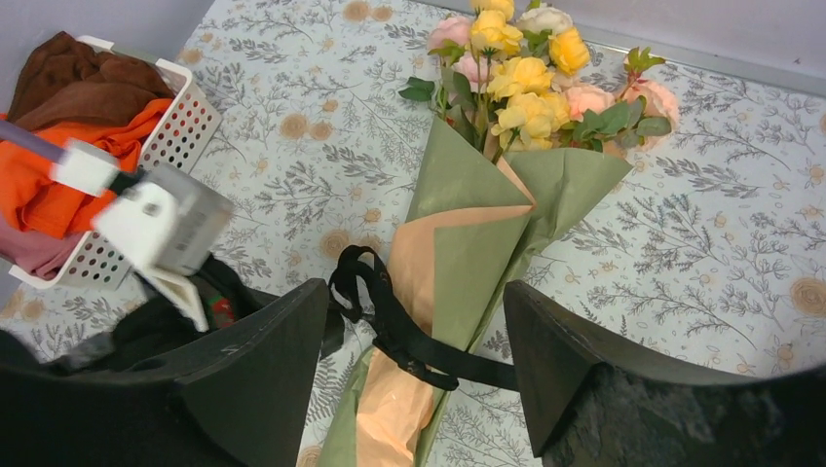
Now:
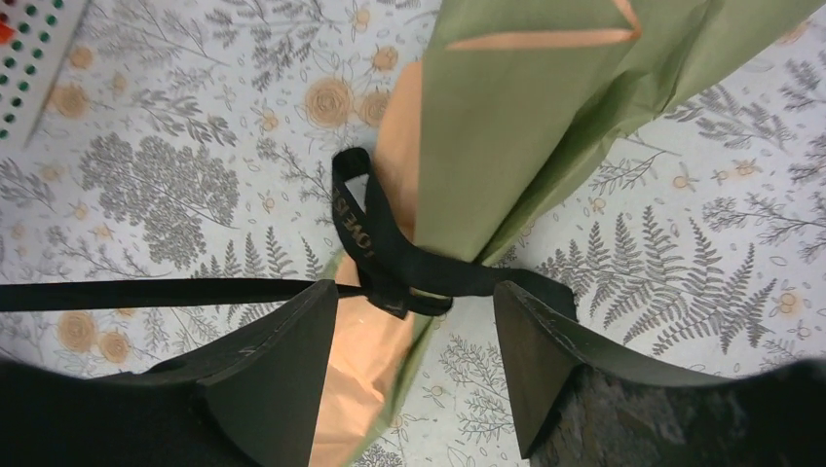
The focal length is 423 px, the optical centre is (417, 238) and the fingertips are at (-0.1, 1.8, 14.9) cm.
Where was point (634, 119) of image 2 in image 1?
[538, 242]
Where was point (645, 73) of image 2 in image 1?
[540, 217]
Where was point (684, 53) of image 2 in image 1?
[556, 205]
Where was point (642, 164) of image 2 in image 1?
[543, 269]
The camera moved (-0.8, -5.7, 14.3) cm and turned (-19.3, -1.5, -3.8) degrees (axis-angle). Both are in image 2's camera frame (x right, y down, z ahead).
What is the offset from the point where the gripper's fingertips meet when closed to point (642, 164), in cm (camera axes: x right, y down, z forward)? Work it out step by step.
Match in image 1: (543, 269)
Lens distortion: small
Without the rotation = (543, 269) rotated by (19.3, 1.5, 3.8) degrees = (562, 133)
Parallax in x = 562 − 642 = -80 px
Pixels from centre = 562 − 417 = 145 px
Depth = (focal length × move right − pixels from centre × move ahead) ÷ parallax = (423 × (-0.8) − 145 × 14.3) ÷ (-80) = (-338.4 − 2073.5) ÷ (-80) = -2411.9 ÷ (-80) = 30.1 cm
Right of the camera ≈ 16.2 cm
Down from the camera ≈ -5.3 cm
Offset = (right, down, depth) − fingertips = (16.2, -5.3, 30.1) − (-0.1, 1.8, 14.9) = (16.3, -7.1, 15.2) cm
Would closing now pinch that exact spot? no
